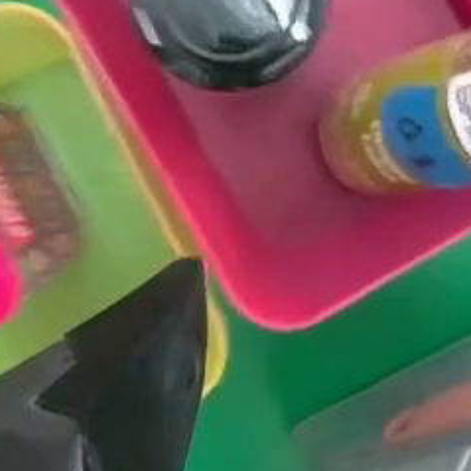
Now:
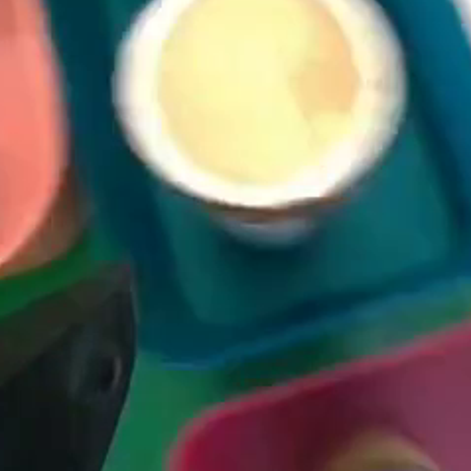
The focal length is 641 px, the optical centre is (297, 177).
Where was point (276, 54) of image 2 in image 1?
out of view
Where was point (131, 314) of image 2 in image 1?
on the gripper
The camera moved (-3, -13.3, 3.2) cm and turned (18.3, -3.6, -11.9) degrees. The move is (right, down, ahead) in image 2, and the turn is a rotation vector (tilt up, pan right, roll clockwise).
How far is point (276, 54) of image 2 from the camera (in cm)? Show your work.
In image 1: out of view, so can't triangulate
Depth by eye: about 14.1 cm
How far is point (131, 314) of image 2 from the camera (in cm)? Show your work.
In image 1: it moves with the camera, so can't triangulate
Depth by eye: about 9.9 cm
